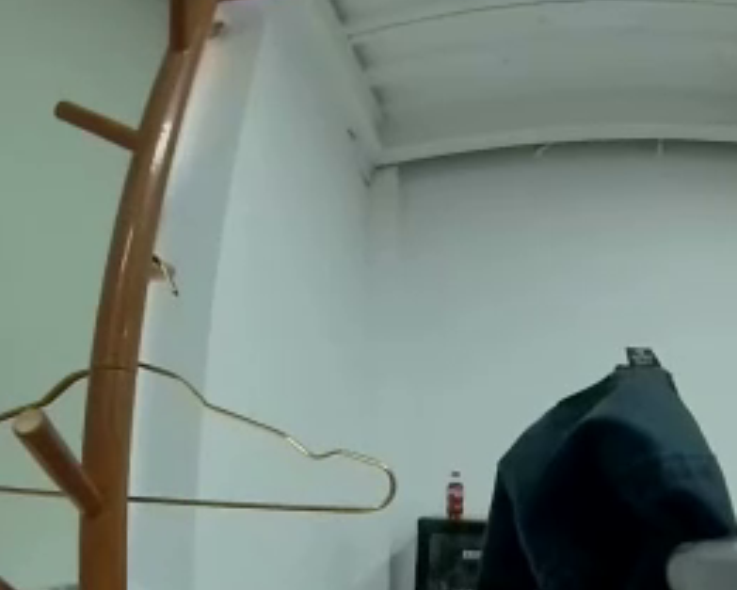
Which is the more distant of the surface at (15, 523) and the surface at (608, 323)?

surface at (608, 323)

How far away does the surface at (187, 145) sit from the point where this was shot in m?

1.23

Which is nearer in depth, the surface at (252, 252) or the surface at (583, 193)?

surface at (252, 252)

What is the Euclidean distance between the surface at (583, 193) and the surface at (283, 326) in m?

1.59

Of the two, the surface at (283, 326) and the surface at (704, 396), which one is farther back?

surface at (704, 396)

